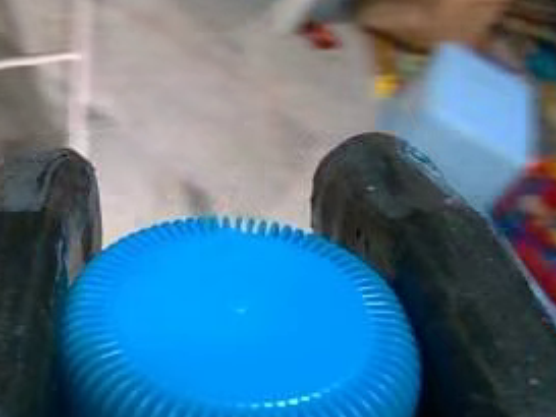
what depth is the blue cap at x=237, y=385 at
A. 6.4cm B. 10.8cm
A. 6.4cm

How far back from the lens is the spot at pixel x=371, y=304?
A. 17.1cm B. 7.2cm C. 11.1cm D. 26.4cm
B. 7.2cm

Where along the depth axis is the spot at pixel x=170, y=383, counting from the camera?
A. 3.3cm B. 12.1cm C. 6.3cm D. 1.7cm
C. 6.3cm

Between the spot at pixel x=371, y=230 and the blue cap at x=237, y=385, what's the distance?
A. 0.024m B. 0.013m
A. 0.024m

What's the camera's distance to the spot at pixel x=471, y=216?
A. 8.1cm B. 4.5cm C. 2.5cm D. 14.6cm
A. 8.1cm

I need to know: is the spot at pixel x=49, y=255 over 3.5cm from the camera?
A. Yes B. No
A. Yes

